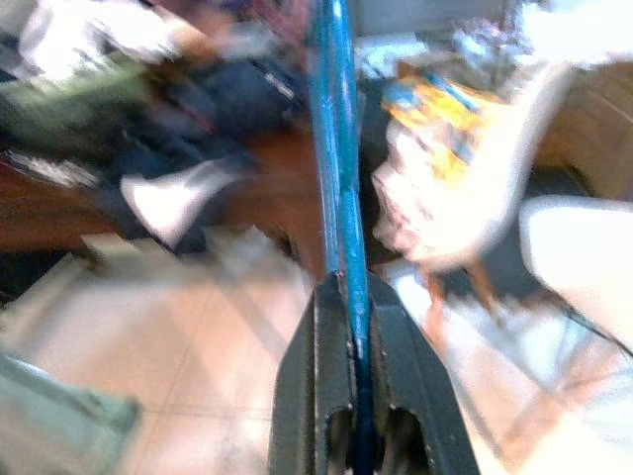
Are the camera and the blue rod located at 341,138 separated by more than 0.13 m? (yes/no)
no
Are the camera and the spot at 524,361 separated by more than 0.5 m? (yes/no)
yes
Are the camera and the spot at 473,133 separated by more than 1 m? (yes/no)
no
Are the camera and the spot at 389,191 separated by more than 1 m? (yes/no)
no
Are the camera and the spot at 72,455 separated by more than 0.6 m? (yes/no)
yes
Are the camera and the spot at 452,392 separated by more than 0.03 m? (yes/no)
yes
